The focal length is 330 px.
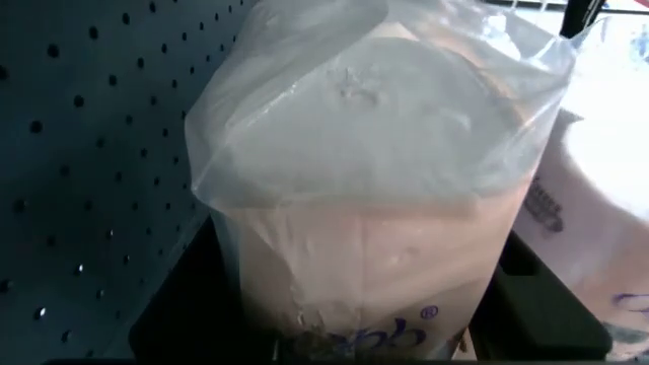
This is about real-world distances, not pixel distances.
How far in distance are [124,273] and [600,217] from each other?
266 millimetres

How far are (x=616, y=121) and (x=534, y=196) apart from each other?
55 millimetres

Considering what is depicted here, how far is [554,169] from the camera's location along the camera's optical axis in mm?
147

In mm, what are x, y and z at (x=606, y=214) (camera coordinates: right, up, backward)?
(110, -11, -127)

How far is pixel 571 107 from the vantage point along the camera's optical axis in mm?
165

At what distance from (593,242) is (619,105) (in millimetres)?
85

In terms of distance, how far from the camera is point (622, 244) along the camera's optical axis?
125 mm

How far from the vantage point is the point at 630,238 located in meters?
0.12

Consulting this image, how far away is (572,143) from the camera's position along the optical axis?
0.15m

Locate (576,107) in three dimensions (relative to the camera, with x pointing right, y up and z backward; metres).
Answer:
(0.128, 0.040, -0.165)

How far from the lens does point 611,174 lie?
134 mm

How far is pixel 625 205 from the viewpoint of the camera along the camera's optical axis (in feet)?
0.40

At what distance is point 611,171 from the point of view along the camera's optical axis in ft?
0.44

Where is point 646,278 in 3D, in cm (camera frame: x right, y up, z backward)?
(12.2, -3.5, -12.3)

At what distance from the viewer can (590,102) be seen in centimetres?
16.9
